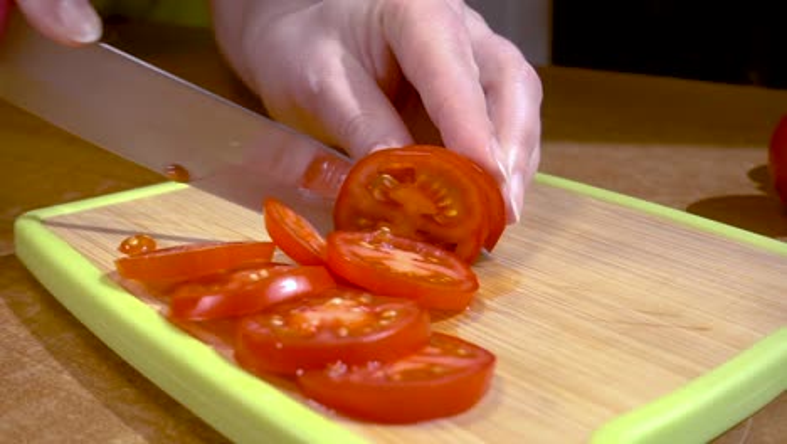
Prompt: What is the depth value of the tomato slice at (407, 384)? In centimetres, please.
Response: 47.1 centimetres

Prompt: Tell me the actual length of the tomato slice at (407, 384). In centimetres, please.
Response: 6.0 centimetres

